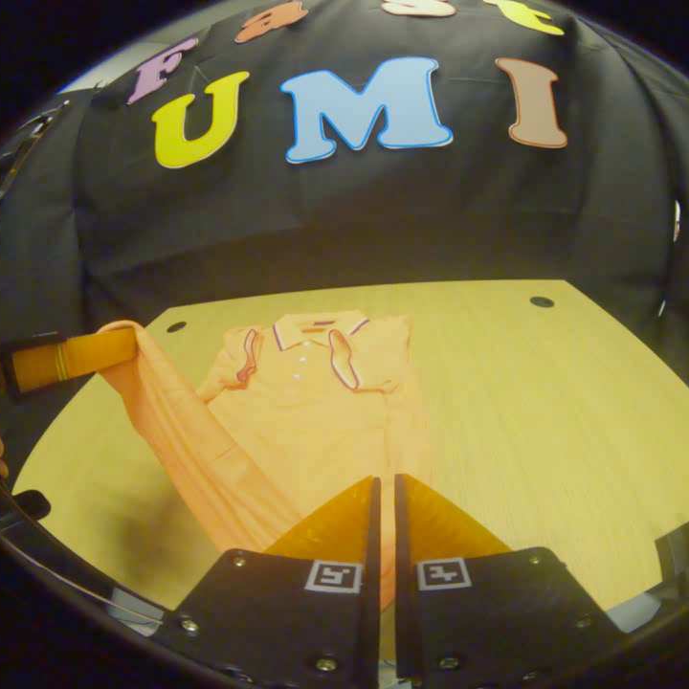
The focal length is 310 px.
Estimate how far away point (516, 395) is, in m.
0.365
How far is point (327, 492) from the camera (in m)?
0.269
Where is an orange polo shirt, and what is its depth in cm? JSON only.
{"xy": [300, 419], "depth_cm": 35.5}
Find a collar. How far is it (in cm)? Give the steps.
Position in the image: (300, 328)
Endpoints: (273, 333), (361, 325)
Size in the image = sqrt((361 - 273)^2 + (333 - 325)^2) = 88 px
Actual size: about 16.3 cm
Distance = focal length * actual size / size in the image = 310 * 16.3 / 88 = 57.4 cm
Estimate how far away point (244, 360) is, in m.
0.435
